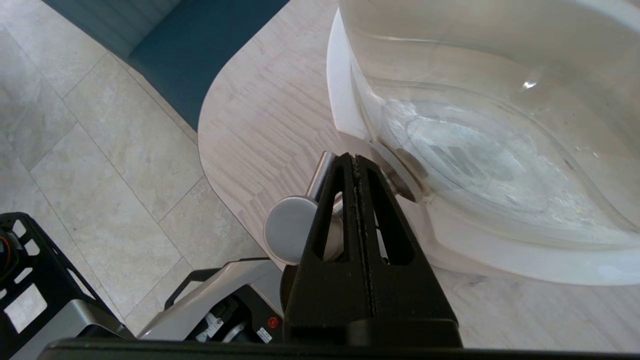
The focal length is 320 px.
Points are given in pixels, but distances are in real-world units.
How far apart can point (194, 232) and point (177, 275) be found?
17.2cm

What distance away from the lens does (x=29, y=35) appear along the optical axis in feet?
6.048

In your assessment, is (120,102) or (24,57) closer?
(120,102)

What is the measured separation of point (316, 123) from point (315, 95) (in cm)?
4.2

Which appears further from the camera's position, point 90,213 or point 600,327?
point 90,213

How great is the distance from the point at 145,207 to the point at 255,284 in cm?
72.3

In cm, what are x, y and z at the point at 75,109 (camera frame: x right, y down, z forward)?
(-123.5, -35.8, 159.5)

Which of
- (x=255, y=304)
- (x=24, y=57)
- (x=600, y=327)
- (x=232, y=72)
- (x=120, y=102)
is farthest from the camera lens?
(x=24, y=57)

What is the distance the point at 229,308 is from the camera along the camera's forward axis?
939 mm

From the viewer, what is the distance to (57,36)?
5.813 ft

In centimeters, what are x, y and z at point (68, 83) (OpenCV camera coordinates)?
(-131.7, -50.8, 165.7)

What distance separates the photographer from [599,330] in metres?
0.301

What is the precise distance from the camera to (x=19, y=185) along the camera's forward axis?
1.575m

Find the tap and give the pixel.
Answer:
(294,227)

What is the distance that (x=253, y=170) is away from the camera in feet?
1.392

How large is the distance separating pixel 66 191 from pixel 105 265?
444 mm

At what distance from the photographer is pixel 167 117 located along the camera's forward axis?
141.9 centimetres

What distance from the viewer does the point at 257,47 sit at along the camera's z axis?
0.470 m
